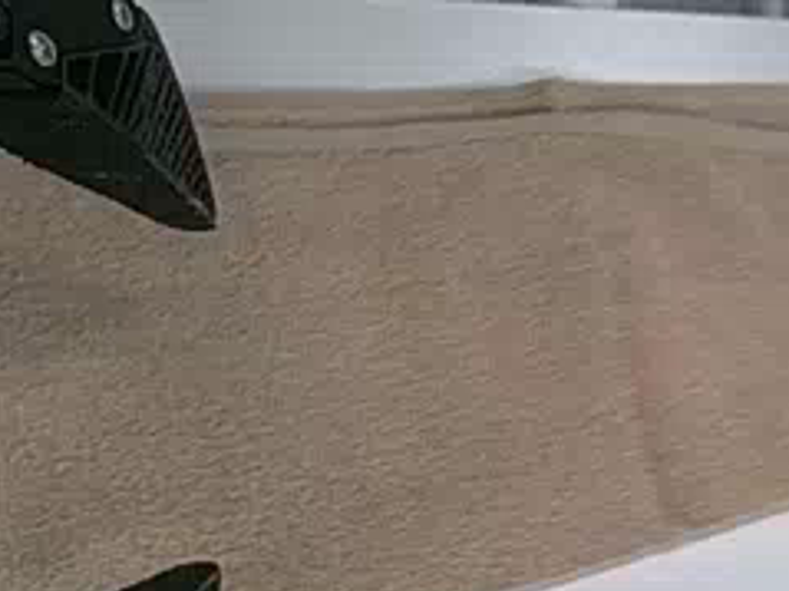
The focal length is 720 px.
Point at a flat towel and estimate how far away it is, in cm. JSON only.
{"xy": [480, 361], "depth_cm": 24.0}
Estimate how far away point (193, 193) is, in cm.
16.5
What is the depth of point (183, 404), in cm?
19.8
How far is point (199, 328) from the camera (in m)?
0.204
